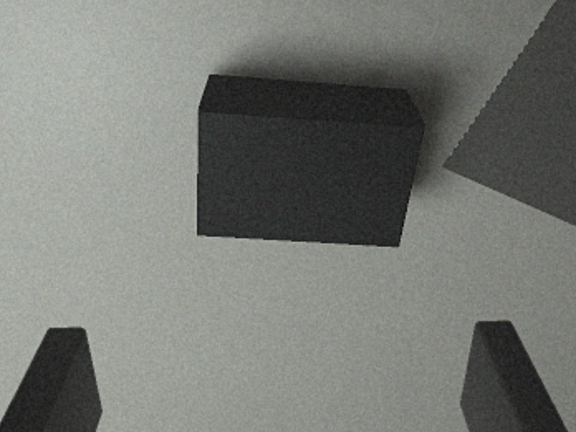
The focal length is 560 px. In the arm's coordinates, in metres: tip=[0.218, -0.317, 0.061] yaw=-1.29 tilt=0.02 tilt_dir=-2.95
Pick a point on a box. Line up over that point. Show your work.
Box: at (305, 161)
Where the gripper would land: (281, 159)
Offset right in the image: about 0.007 m
Offset up in the image: about 0.000 m
Image right, in the arm's axes = (cos(yaw), sin(yaw)) = (cos(-1.29), sin(-1.29)) = (0.277, -0.961)
Image up, in the arm's axes = (-sin(yaw), cos(yaw)) = (0.961, 0.277)
Move = offset right * image right + offset up * image up = 0.007 * (0.277, -0.961) + 0.000 * (0.961, 0.277) = (0.002, -0.007) m
Target = tip + move = (0.218, -0.317) + (0.002, -0.007) = (0.220, -0.324) m
Length of the move = sqrt(0.002^2 + (-0.007)^2) = 0.007 m
Lined up already (within 0.02 m)? 0.007 < 0.02, so yes
